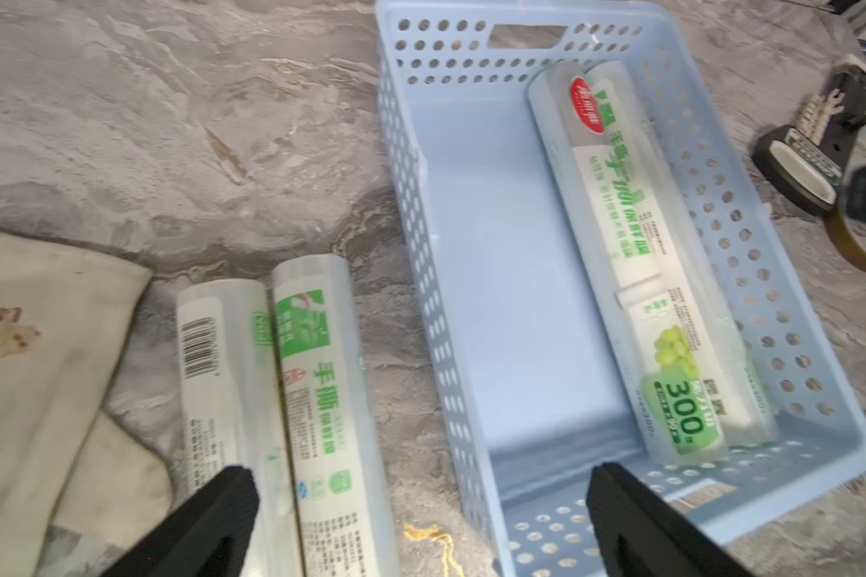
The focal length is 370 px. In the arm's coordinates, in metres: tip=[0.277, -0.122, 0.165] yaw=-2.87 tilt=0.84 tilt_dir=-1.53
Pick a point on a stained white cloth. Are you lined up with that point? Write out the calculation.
Stained white cloth: at (20, 309)
Going straight down, the gripper lands at: (374, 454)
Gap right in the image ≈ -0.200 m
Gap up in the image ≈ 0.072 m
Image right, in the arm's axes = (cos(yaw), sin(yaw)) = (cos(-2.87), sin(-2.87)) = (-0.963, -0.268)
Image up, in the arm's axes = (-sin(yaw), cos(yaw)) = (0.268, -0.963)
Move = gap right × image right + gap up × image up = -0.200 × (-0.963, -0.268) + 0.072 × (0.268, -0.963) = (0.212, -0.016) m
Target = tip + move = (0.277, -0.122) + (0.212, -0.016) = (0.489, -0.138) m
Length of the move = √(0.212² + (-0.016)²) = 0.213 m
Lined up (within 0.02 m)? 0.213 ≥ 0.02, so no
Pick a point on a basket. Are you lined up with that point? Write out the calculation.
Basket: at (539, 419)
Going straight down, the gripper lands at: (374, 454)
Gap right in the image ≈ 0.124 m
Gap up in the image ≈ 0.016 m
Image right, in the arm's axes = (cos(yaw), sin(yaw)) = (cos(-2.87), sin(-2.87)) = (-0.963, -0.268)
Image up, in the arm's axes = (-sin(yaw), cos(yaw)) = (0.268, -0.963)
Move = gap right × image right + gap up × image up = 0.124 × (-0.963, -0.268) + 0.016 × (0.268, -0.963) = (-0.115, -0.049) m
Target = tip + move = (0.277, -0.122) + (-0.115, -0.049) = (0.162, -0.171) m
Length of the move = √((-0.115)² + (-0.049)²) = 0.125 m
Lined up (within 0.02 m)? 0.125 ≥ 0.02, so no
